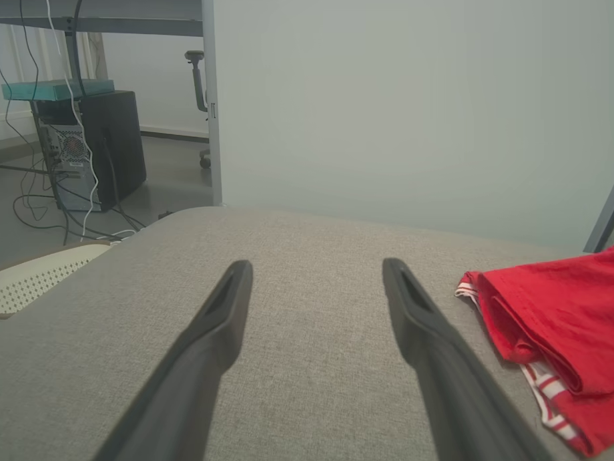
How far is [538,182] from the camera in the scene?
745mm

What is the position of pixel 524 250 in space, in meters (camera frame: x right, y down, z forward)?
(0.326, 0.030, 0.471)

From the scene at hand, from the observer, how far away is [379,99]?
0.75 m

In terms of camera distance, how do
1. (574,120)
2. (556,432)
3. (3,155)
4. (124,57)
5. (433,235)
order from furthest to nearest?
1. (124,57)
2. (3,155)
3. (574,120)
4. (433,235)
5. (556,432)

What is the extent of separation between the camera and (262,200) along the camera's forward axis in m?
0.92

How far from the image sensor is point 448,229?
83.2 centimetres

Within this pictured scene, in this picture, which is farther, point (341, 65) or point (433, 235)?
point (341, 65)

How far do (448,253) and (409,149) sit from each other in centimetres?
40.8

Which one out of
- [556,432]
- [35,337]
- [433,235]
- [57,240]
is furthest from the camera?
[57,240]

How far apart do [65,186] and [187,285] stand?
1398 millimetres

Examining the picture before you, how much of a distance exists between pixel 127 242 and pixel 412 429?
0.44 metres

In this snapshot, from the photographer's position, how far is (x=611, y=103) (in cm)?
65.4

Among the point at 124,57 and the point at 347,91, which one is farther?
the point at 124,57

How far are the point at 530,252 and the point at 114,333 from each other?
0.54 meters

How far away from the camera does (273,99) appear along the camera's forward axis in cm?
80.5

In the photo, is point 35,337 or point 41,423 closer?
point 41,423

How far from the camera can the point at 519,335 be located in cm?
26.3

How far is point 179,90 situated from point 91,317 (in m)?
2.90

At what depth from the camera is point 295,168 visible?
33.93 inches

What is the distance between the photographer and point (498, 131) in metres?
0.72

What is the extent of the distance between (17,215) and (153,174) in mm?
788

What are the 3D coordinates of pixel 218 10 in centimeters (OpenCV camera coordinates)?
(-19.7, -49.2, 75.1)

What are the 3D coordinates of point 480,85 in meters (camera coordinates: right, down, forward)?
(0.375, -0.315, 0.698)
